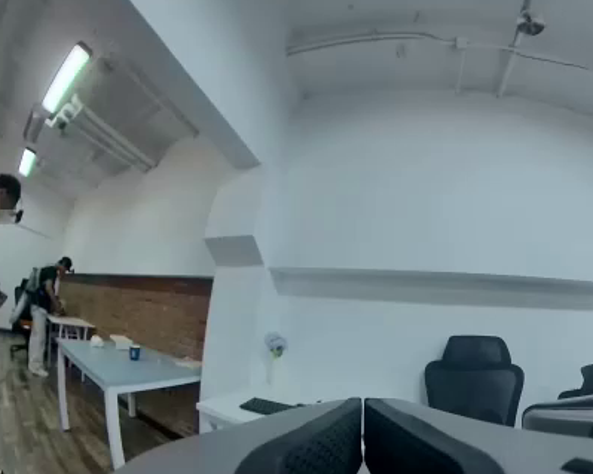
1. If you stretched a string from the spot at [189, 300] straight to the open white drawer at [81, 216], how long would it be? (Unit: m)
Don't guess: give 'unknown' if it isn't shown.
unknown
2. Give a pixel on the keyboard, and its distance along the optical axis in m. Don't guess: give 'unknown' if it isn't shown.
[268, 407], 0.78 m
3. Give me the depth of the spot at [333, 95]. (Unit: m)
about 1.89 m
